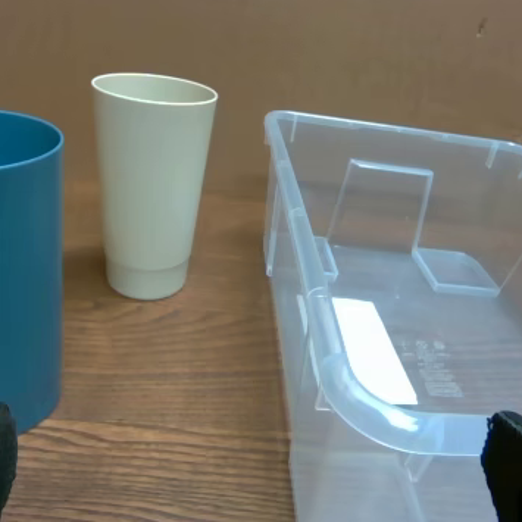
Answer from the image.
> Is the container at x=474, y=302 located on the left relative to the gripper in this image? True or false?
False
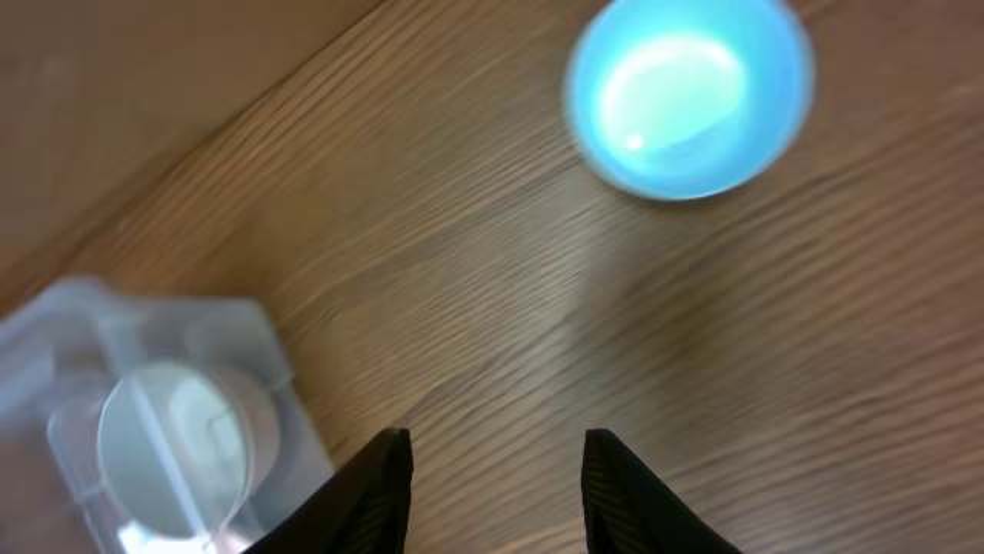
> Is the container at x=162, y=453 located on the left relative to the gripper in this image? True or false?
True
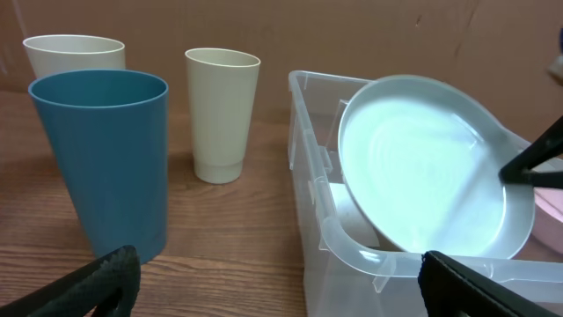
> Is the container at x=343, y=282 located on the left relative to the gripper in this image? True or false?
False
